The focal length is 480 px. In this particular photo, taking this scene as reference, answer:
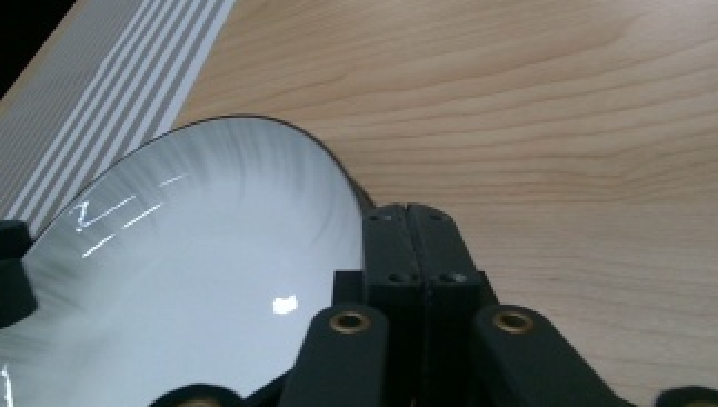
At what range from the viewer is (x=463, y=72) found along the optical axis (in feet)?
0.698

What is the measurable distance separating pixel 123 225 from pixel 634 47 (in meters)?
0.215

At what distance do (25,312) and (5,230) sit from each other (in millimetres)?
41

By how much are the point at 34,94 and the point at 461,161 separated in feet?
1.568

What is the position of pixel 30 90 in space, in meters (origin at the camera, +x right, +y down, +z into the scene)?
(-0.337, -0.116, 0.498)

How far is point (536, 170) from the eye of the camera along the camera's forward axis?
0.169 m

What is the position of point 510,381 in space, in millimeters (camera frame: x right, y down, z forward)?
(19, 22, 59)

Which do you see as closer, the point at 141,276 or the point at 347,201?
the point at 347,201

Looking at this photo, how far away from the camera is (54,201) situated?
1.093ft

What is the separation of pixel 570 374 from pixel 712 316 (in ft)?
0.293

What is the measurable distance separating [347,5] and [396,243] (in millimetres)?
235

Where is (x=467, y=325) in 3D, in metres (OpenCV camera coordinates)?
(0.018, 0.020, 0.077)

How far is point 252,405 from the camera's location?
6.1cm

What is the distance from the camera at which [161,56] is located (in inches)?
15.09

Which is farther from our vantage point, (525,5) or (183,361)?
(525,5)

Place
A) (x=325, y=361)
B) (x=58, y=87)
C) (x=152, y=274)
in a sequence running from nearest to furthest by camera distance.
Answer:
(x=325, y=361) → (x=152, y=274) → (x=58, y=87)

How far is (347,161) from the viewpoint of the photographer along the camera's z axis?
21.7cm

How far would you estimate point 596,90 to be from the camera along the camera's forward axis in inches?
6.90

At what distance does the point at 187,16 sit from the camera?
401 millimetres

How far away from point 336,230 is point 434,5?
0.150 meters

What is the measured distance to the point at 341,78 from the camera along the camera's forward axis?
0.253 m

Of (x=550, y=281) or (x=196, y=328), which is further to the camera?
(x=196, y=328)

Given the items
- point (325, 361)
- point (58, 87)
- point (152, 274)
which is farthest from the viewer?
point (58, 87)
